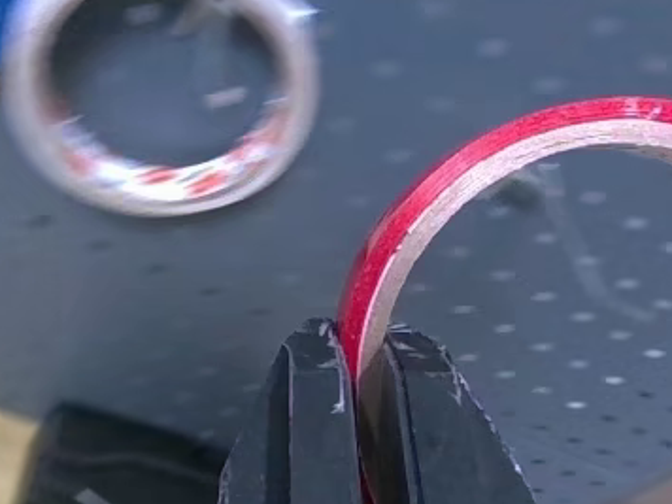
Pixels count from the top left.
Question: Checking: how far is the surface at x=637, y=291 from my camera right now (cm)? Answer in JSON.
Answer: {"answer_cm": 33}

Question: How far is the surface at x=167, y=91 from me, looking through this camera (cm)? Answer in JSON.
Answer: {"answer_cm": 24}

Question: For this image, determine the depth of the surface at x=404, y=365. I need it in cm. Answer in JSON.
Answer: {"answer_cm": 10}

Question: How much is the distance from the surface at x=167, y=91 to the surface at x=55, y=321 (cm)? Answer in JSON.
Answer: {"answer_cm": 13}

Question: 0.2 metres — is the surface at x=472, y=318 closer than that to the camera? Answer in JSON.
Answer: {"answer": false}

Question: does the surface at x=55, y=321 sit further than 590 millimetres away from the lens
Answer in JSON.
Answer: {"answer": false}

